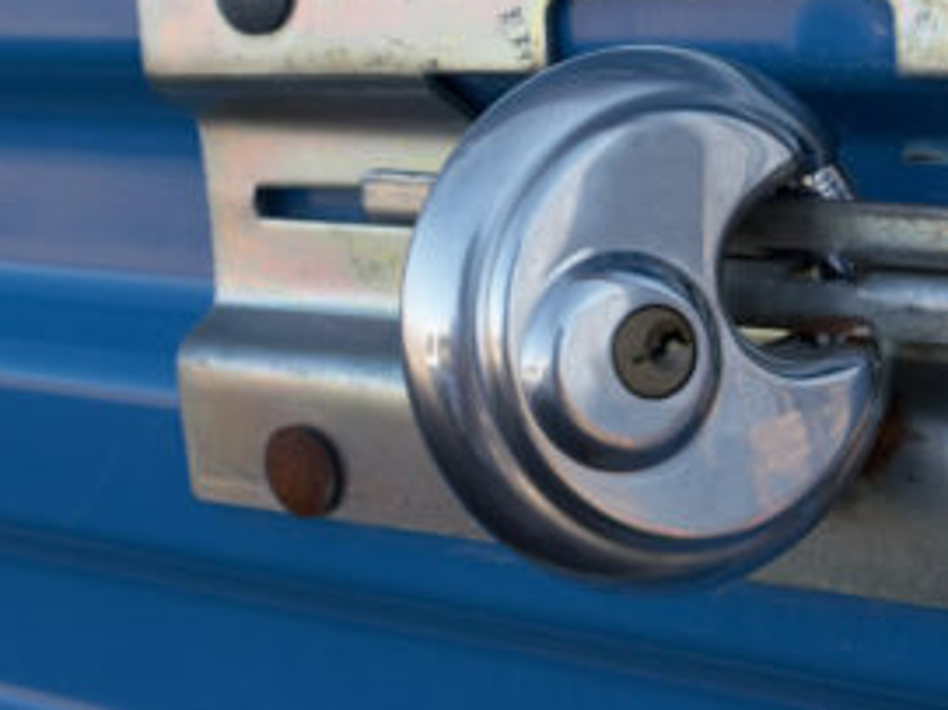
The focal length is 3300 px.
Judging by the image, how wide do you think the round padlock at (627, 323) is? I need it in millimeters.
69mm.
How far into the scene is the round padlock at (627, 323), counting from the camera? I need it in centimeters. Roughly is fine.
42cm.
